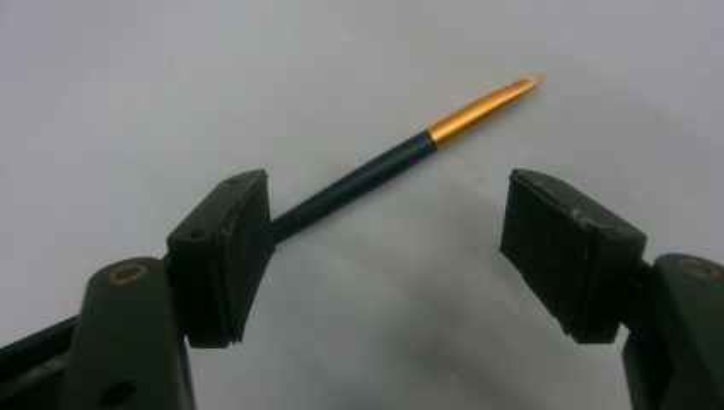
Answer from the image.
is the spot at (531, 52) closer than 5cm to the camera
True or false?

false

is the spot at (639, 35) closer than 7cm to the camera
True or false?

false

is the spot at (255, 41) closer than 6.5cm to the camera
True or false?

false

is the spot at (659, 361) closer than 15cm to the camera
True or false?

true

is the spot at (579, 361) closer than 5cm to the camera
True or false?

false

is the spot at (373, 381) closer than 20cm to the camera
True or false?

true

